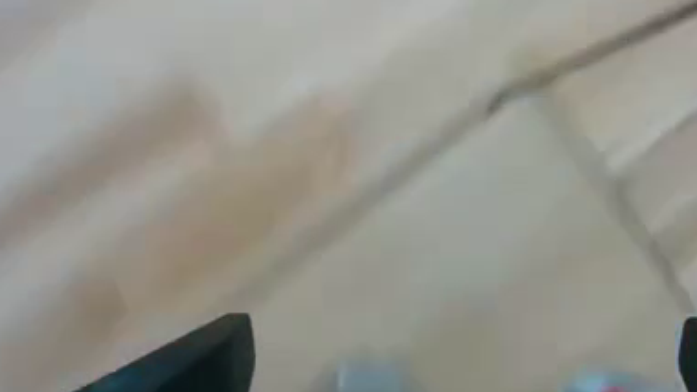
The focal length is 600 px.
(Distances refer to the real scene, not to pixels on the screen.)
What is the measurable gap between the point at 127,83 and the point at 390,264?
15.0 centimetres

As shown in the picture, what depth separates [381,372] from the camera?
0.265 m

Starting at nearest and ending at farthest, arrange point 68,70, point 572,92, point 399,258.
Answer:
1. point 399,258
2. point 68,70
3. point 572,92

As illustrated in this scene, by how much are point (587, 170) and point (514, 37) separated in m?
0.086

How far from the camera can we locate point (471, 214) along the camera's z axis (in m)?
0.268

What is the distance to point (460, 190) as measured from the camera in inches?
10.53

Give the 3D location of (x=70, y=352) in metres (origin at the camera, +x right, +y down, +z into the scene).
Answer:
(-0.132, 0.076, 0.297)

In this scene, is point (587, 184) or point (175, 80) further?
point (175, 80)

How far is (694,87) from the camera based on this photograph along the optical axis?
326mm

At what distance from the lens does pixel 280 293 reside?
26.1 centimetres

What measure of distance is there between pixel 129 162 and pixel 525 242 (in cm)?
19.1

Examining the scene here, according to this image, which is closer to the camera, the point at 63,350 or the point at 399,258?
the point at 399,258

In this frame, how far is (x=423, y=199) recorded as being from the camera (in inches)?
10.48

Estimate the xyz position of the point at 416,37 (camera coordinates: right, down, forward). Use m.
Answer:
(0.036, -0.081, 0.309)

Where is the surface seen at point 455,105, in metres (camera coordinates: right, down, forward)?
(0.057, -0.047, 0.312)

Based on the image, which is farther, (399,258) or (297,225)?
(297,225)

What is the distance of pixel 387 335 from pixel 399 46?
0.145 meters

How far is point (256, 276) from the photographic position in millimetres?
304

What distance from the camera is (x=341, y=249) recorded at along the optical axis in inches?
10.36

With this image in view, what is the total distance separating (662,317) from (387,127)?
0.169 m

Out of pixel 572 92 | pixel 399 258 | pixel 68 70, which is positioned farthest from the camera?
pixel 572 92

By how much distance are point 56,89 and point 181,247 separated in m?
0.091

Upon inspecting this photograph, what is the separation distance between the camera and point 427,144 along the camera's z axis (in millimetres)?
311
